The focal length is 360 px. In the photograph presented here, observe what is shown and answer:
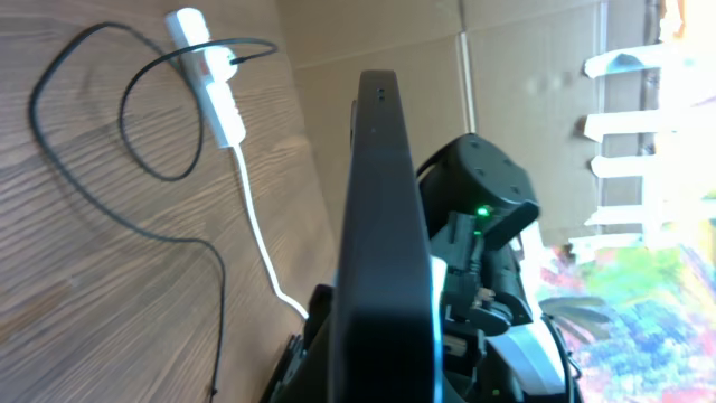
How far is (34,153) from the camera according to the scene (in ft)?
1.050

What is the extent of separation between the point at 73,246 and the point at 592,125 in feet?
3.341

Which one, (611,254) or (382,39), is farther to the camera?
(611,254)

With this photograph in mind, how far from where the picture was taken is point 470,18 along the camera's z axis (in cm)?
83.4

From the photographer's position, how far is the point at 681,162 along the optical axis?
875 millimetres

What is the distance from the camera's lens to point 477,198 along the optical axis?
0.714 ft

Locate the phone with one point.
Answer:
(385, 224)

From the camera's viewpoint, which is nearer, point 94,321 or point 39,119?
point 39,119

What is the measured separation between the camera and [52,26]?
13.83 inches

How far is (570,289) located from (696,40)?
2.200 feet

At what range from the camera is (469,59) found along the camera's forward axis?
868mm

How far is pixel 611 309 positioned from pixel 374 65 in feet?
3.188

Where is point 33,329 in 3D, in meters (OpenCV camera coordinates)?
(-0.274, 0.107, 0.302)

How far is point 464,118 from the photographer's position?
0.920 meters

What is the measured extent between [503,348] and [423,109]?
0.680 metres

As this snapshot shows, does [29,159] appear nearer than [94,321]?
Yes

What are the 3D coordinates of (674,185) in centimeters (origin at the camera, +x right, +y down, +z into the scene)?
(78.5, -4.2, 89.7)

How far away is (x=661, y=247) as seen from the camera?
962 millimetres
